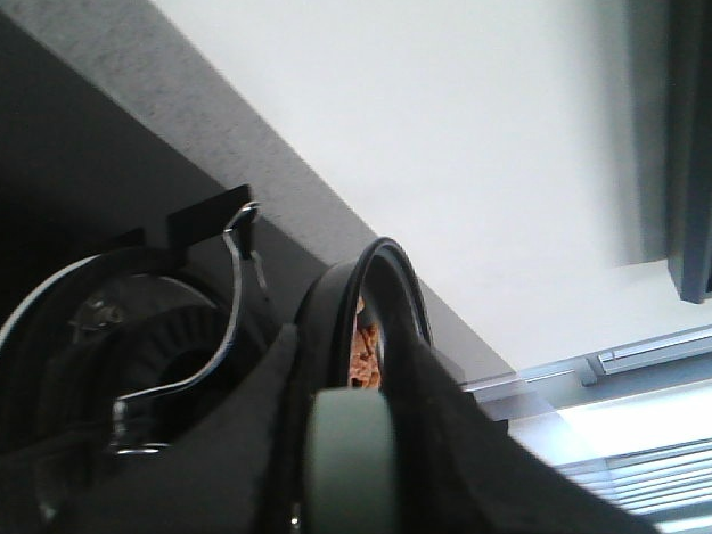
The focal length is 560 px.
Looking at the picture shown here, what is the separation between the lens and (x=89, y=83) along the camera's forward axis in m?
0.283

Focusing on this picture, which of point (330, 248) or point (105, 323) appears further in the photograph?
point (330, 248)

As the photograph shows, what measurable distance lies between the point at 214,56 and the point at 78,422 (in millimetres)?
280

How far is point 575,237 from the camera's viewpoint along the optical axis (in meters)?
0.685

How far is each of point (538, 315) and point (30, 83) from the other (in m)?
0.831

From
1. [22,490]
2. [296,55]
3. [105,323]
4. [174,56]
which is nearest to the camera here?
[22,490]

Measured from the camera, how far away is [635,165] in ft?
1.824

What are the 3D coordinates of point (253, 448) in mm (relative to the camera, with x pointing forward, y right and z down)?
(74, -13, 23)

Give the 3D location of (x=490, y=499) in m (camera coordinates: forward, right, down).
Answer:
(0.064, 0.015, 0.026)

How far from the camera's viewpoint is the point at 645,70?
436 mm

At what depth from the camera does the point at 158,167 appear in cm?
31.6

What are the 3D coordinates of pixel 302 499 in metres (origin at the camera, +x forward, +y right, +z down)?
(0.087, -0.008, 0.035)

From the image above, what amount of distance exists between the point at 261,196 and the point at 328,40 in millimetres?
122

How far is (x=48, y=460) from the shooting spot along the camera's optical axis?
19.6cm

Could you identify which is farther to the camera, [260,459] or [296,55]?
[296,55]

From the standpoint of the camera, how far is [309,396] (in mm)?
105

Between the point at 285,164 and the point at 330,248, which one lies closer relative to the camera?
the point at 285,164

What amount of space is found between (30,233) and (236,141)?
0.195 m

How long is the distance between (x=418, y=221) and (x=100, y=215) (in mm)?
401

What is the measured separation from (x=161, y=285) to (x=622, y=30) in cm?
36.0

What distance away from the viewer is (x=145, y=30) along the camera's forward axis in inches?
13.34

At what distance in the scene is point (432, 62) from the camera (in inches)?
16.12

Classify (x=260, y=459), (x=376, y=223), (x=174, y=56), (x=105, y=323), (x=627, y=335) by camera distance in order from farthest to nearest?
(x=627, y=335)
(x=376, y=223)
(x=174, y=56)
(x=105, y=323)
(x=260, y=459)
